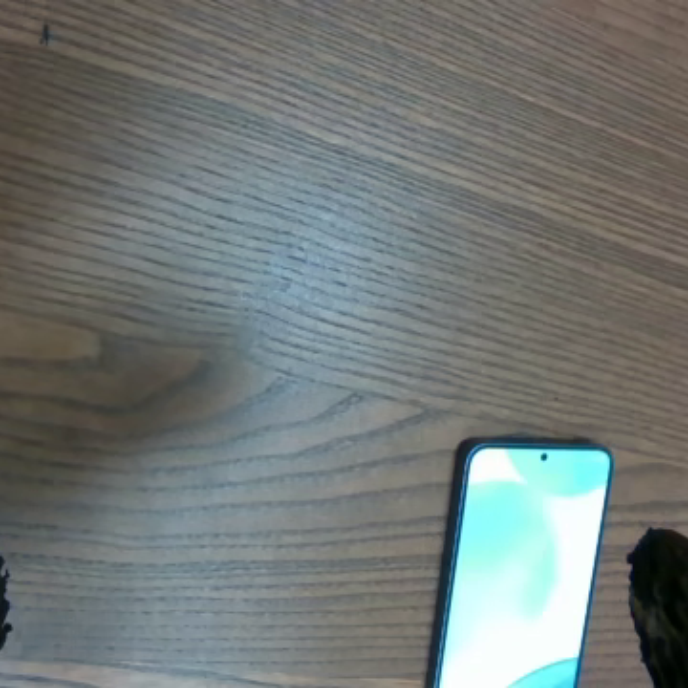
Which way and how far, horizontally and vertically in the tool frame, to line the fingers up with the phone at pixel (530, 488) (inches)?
3.9 inches right, 3.9 inches down

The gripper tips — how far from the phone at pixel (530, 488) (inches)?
roughly 7.8 inches

